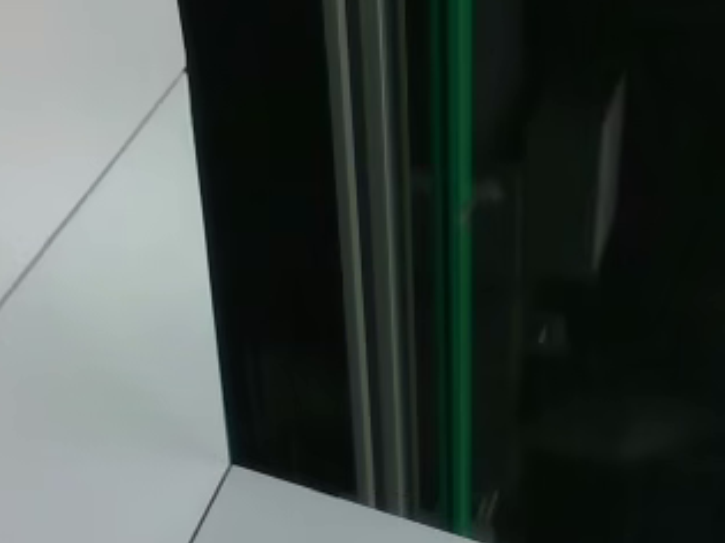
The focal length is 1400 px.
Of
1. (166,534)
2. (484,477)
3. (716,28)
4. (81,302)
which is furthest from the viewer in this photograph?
(484,477)

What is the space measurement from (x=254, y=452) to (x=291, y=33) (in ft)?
3.568

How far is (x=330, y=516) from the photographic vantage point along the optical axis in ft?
3.845

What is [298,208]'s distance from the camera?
289.0 centimetres

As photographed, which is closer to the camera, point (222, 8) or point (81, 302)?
point (81, 302)

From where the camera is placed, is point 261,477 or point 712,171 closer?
point 261,477

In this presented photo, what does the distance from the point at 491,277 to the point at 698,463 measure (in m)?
0.741

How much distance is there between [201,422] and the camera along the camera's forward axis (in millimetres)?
1114

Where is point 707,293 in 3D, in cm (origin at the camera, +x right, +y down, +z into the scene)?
(71.2, 4.6, 292.6)

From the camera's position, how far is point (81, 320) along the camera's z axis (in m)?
0.864

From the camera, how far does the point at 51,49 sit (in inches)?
30.41

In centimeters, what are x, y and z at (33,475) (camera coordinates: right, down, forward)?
(-19.7, 12.2, 83.4)

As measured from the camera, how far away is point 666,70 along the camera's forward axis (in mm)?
2651

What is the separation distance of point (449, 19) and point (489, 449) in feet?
3.497

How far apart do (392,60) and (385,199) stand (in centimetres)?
27.5

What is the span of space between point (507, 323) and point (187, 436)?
193.8cm

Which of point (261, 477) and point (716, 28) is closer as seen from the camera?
point (261, 477)

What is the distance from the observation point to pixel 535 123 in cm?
279.1

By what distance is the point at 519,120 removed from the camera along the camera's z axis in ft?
9.147

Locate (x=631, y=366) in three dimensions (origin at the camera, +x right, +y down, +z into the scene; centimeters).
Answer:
(59.3, 21.2, 310.8)

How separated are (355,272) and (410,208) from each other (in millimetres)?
173

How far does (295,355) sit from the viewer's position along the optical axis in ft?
10.190

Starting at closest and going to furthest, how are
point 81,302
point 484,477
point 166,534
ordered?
point 81,302 < point 166,534 < point 484,477
